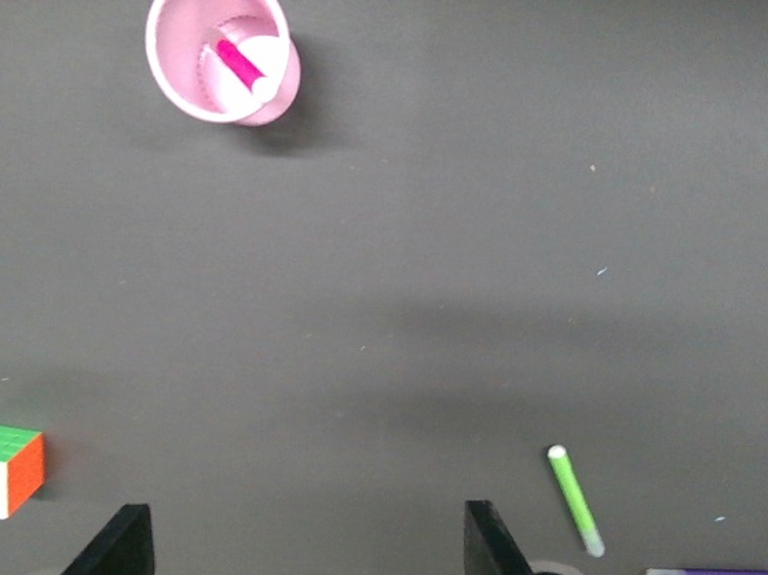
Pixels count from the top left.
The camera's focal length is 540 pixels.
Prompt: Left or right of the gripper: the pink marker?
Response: left

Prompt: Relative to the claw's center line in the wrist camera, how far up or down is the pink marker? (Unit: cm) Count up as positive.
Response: +23.8

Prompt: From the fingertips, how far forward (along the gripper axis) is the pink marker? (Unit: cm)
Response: 22.4

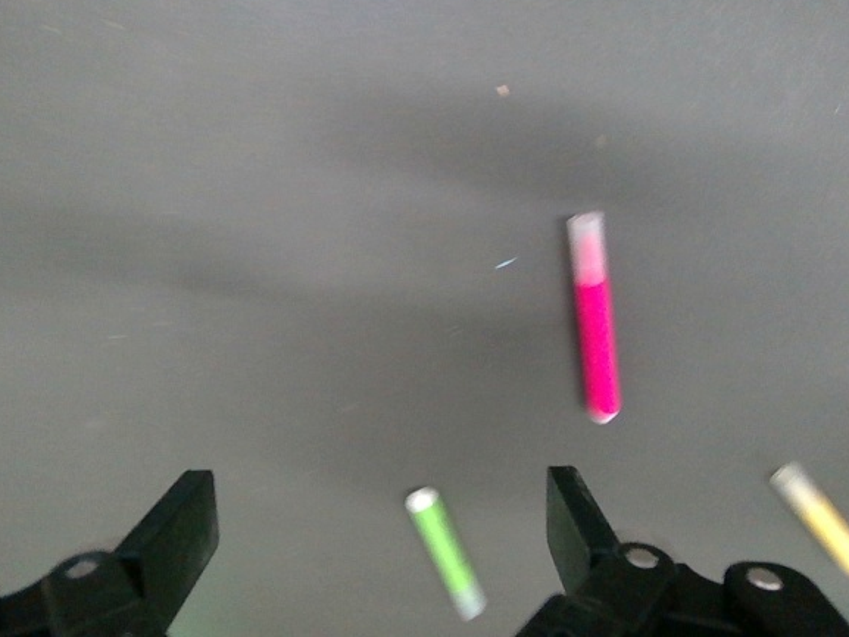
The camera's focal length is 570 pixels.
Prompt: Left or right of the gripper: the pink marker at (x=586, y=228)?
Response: right

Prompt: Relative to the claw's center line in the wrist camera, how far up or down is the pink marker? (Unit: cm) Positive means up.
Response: +8.2

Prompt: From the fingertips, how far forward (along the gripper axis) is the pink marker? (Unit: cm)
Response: 13.4

